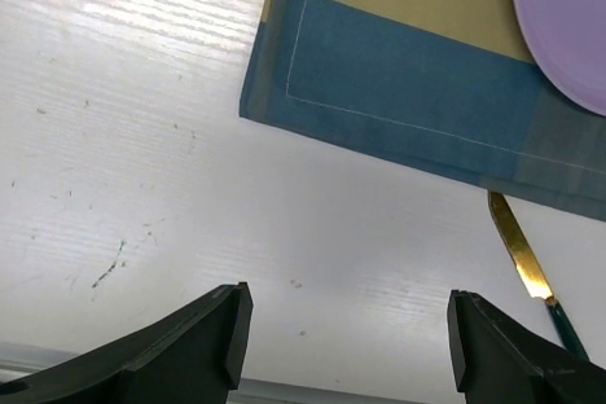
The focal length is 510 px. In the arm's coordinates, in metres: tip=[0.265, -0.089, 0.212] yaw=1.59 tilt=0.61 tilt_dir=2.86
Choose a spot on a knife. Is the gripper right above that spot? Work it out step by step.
Knife: at (528, 269)
Spot straight below the gripper: (297, 177)
Error right in the image: about 0.176 m
Error up in the image: about -0.077 m
Image right, in the arm's axes = (cos(yaw), sin(yaw)) = (cos(1.59), sin(1.59)) = (-0.019, 1.000)
Image up, in the arm's axes = (-sin(yaw), cos(yaw)) = (-1.000, -0.019)
Move = error right * image right + error up * image up = 0.176 * (-0.019, 1.000) + (-0.077) * (-1.000, -0.019) = (0.074, 0.177) m
New position = tip + move = (0.265, -0.089) + (0.074, 0.177) = (0.339, 0.088) m
Length of the move = sqrt(0.074^2 + 0.177^2) = 0.192 m
Lined up (within 0.02 m)? 0.192 >= 0.02, so no
